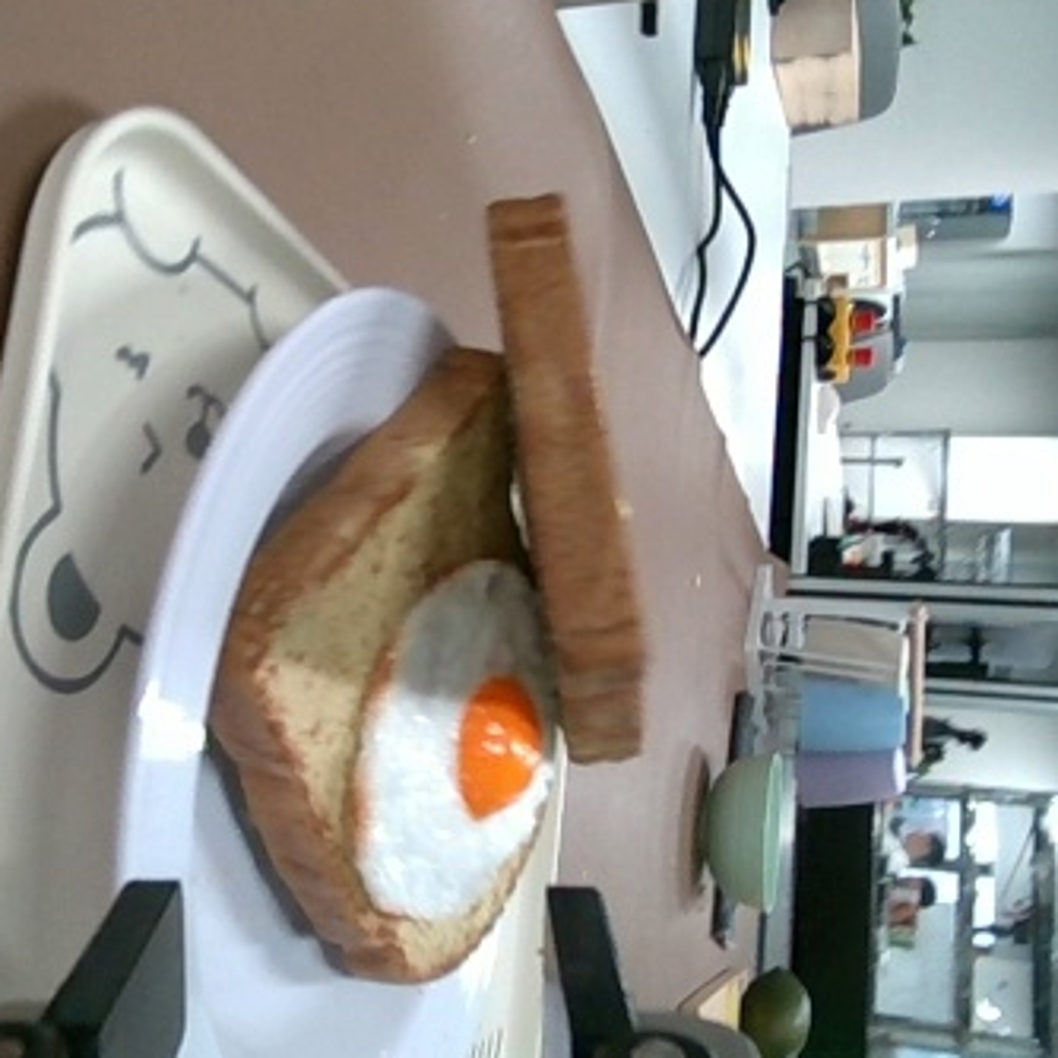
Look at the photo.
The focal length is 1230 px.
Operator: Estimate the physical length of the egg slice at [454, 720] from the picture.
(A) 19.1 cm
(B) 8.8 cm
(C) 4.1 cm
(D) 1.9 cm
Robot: B
